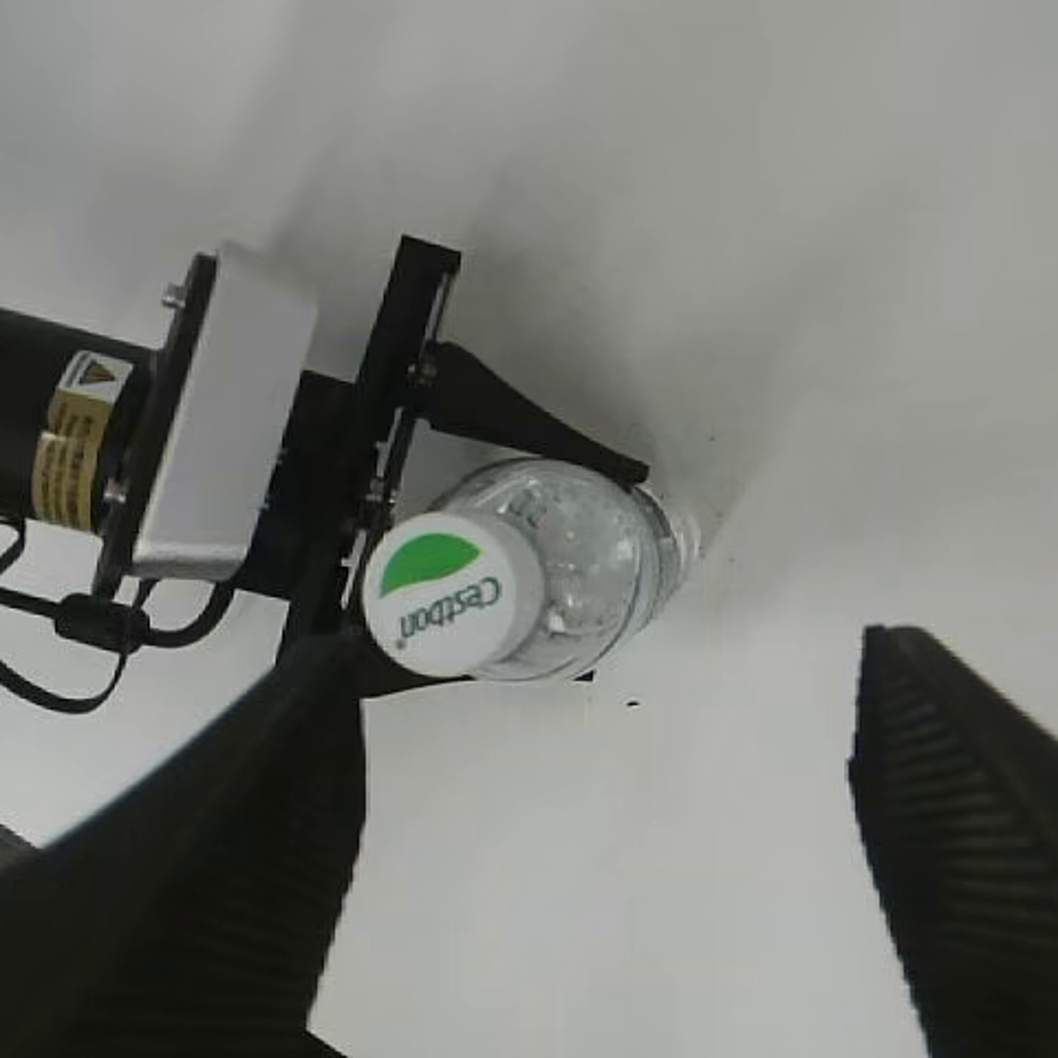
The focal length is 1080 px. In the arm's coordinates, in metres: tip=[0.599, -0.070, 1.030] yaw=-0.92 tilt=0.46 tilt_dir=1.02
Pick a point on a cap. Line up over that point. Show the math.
Cap: pixel (455, 594)
Spot straight below the gripper: (727, 564)
Error right in the picture ≈ -0.042 m
Error up in the picture ≈ 0.006 m (measured parallel to the ground, though from here the point appears below the landing spot)
Picture right, in the arm's axes = (cos(yaw), sin(yaw)) = (cos(-0.92), sin(-0.92)) = (0.606, -0.796)
Picture up, in the arm's axes = (-sin(yaw), cos(yaw)) = (0.796, 0.606)
Move = error right * picture right + error up * picture up = -0.042 * (0.606, -0.796) + 0.006 * (0.796, 0.606) = (-0.021, 0.037) m
New position = tip + move = (0.599, -0.070) + (-0.021, 0.037) = (0.578, -0.033) m
Distance to move = sqrt((-0.021)^2 + 0.037^2) = 0.043 m
Lined up before moving (within 0.02 m)? 0.043 >= 0.02, so no
